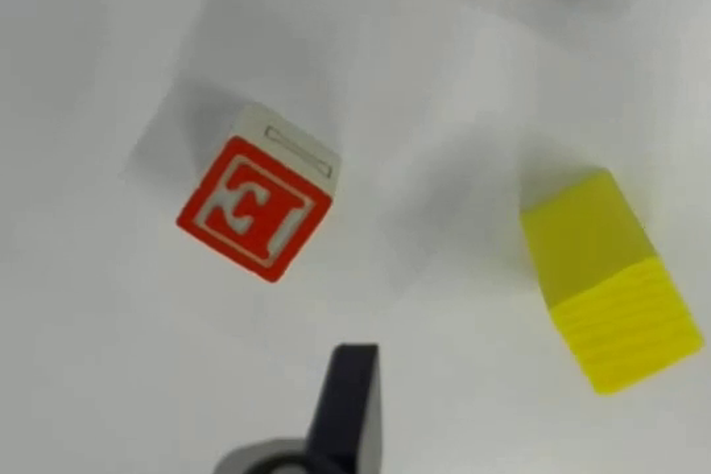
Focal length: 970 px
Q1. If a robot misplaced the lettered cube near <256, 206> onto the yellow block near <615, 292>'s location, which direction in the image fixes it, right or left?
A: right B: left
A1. B: left

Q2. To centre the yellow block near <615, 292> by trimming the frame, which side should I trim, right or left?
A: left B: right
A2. A: left

